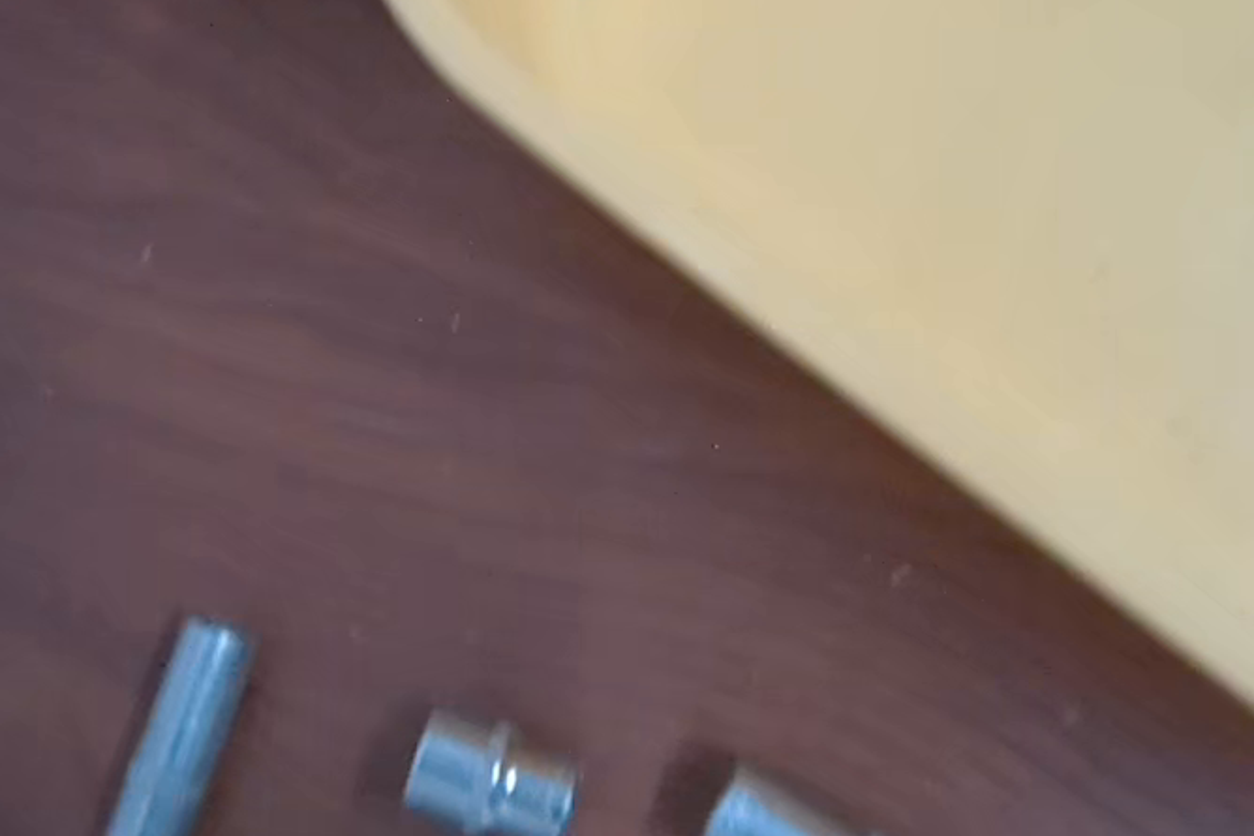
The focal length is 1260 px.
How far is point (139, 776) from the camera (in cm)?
19.2
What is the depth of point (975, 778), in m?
0.182
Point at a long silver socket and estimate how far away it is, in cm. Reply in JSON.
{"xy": [203, 681], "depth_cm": 19.3}
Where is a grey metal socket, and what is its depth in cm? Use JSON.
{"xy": [492, 789], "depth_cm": 17.9}
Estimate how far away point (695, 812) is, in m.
0.186
